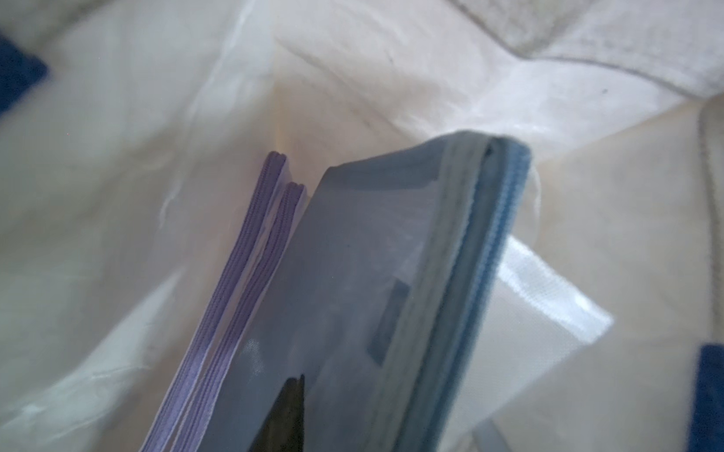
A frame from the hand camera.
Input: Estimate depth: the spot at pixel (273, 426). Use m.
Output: 0.070 meters
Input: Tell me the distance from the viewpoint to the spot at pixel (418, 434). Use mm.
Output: 62 millimeters
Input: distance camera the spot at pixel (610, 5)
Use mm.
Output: 71 millimeters
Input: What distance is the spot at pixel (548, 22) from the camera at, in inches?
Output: 2.9 inches
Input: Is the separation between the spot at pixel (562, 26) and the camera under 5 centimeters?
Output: No
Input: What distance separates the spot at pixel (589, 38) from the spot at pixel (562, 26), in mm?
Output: 8 millimeters
